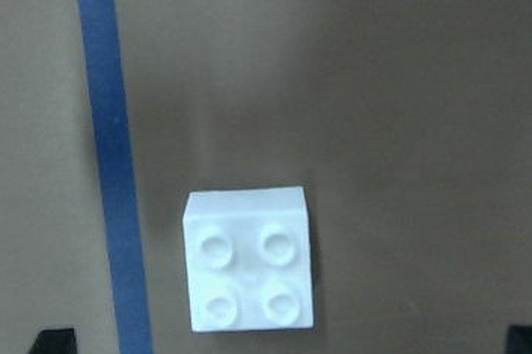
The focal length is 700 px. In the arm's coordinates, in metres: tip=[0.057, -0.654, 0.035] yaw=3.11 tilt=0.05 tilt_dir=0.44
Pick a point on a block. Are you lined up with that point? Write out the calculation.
Block: pixel (244, 235)
Where the gripper would land: (292, 300)
Gap right in the picture ~ -0.011 m
Gap up in the picture ~ 0.016 m
Picture right, in the arm's axes = (cos(yaw), sin(yaw)) = (cos(3.11), sin(3.11)) = (-1.000, 0.032)
Picture up, in the arm's axes = (-sin(yaw), cos(yaw)) = (-0.032, -1.000)
Move = gap right * picture right + gap up * picture up = -0.011 * (-1.000, 0.032) + 0.016 * (-0.032, -1.000) = (0.010, -0.016) m
Goal = tip + move = (0.057, -0.654) + (0.010, -0.016) = (0.067, -0.670) m
Distance to move = sqrt(0.010**2 + (-0.016)**2) = 0.019 m
Lined up (within 0.02 m)? 0.019 < 0.02, so yes
